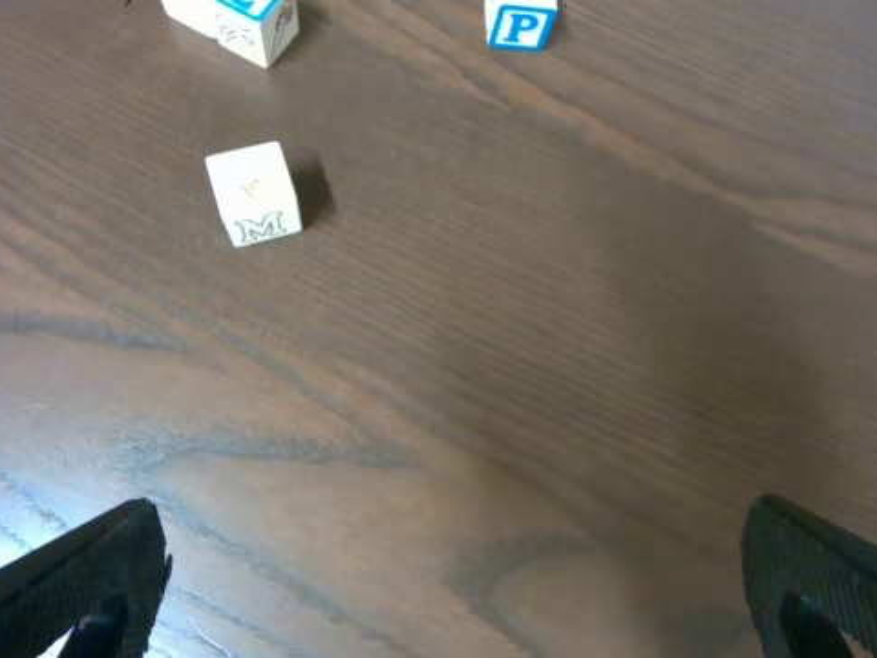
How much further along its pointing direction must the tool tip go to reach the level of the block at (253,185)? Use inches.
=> 6.6 in.
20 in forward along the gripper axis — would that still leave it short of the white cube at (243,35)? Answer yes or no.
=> No.
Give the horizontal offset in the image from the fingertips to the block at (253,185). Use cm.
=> Left 7.8 cm.
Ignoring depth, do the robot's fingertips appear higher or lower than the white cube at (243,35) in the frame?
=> Lower.
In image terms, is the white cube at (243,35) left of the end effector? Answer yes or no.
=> Yes.
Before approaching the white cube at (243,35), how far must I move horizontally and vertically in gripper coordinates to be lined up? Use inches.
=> Left 3.7 in, up 3.2 in.
